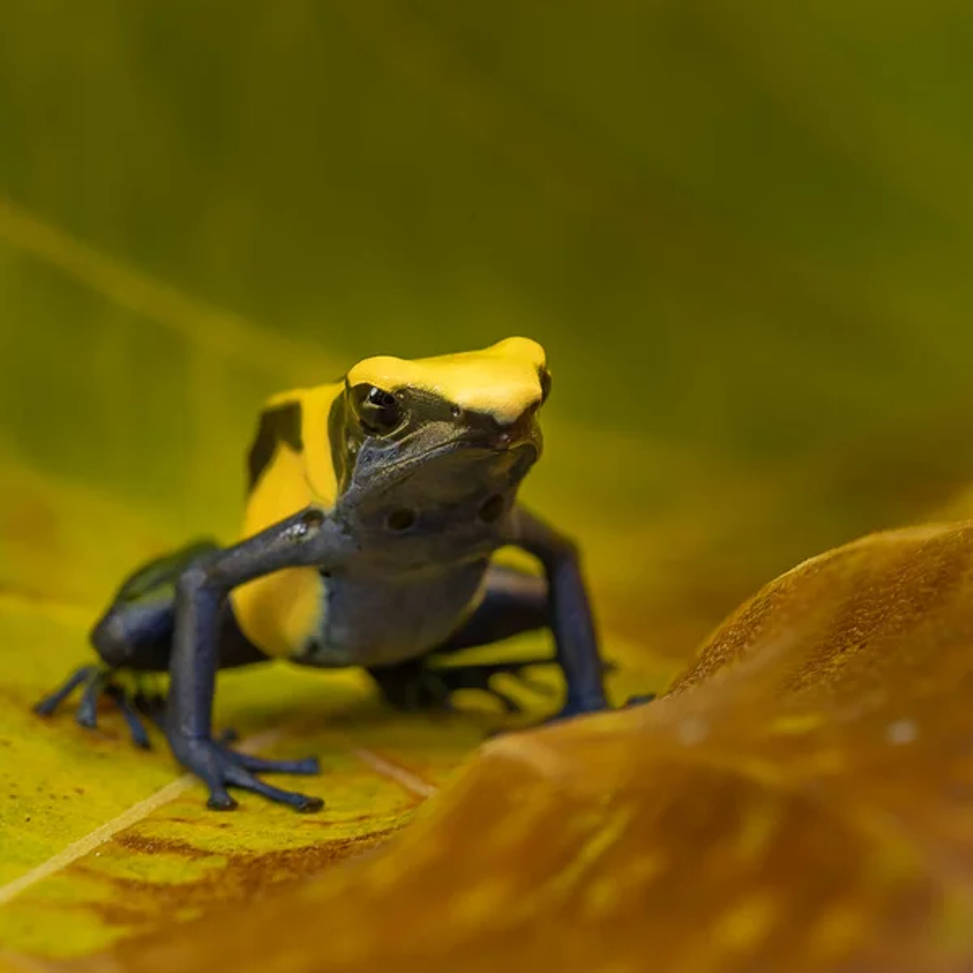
width (the yellow and blue frog at pixel x=357, y=557) ... 0.021 m
the yellow and blue frog at pixel x=357, y=557 distance from viewpoint ... 0.122 m
